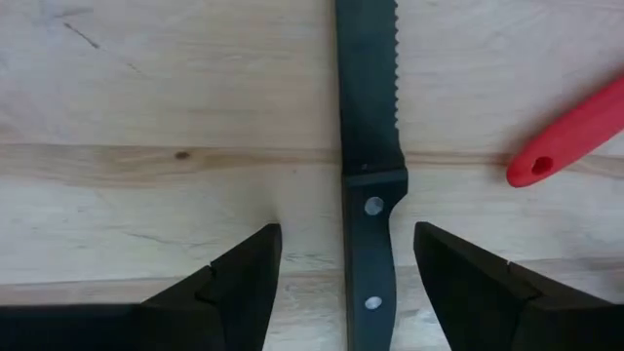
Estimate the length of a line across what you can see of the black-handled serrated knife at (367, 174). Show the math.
Physical size ≈ 2.0 cm
Edges: (341, 176), (407, 173)
Size in the image = sqrt((407 - 341)^2 + (176 - 173)^2) = 66 px
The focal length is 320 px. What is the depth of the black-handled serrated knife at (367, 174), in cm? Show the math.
Depth = focal length * physical size / size in the image = 320 * 2.0 / 66 = 9.7 cm
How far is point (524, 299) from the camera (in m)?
0.057
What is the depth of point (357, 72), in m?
0.082
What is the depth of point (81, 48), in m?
0.072
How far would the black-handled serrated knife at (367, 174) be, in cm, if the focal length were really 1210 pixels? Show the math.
Depth = focal length * physical size / size in the image = 1210 * 2.0 / 66 = 36.7 cm
